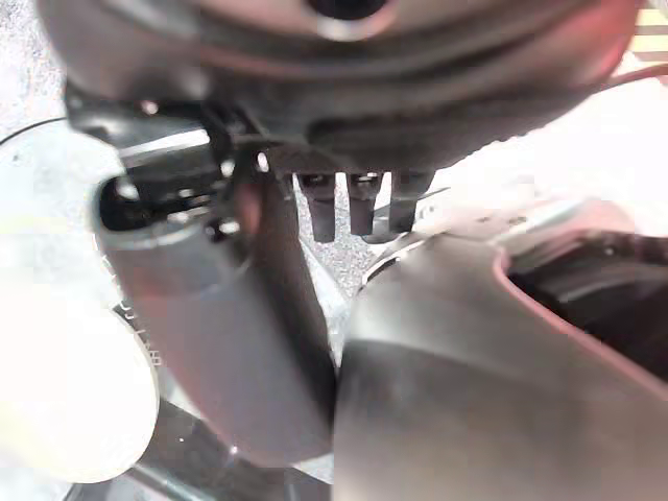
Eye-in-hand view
**Question:** How far does point x=372, y=350 lie from the point of view of this shot?
**Answer:** Depth: 0.088 meters.

**Question:** How far away from the viewer does point x=623, y=349 sit?
**Answer:** Its depth is about 0.080 meters.

**Question:** In this image, which is closer: point x=445, y=376 or point x=587, y=297?
**Answer:** Point x=445, y=376 sits closer.

**Question:** So how far away from us is point x=595, y=363 in this picture?
**Answer:** Roughly 0.067 meters.

**Question:** How far is point x=623, y=349 located from point x=380, y=342?
**Answer:** My estimate is 0.062 meters.

**Question:** distance from camera to point x=380, y=342?
**Answer:** Point x=380, y=342 sits about 0.087 meters away.

**Question:** How far is point x=403, y=356 from where the picture was taken?
**Answer:** Roughly 0.080 meters from the viewpoint.

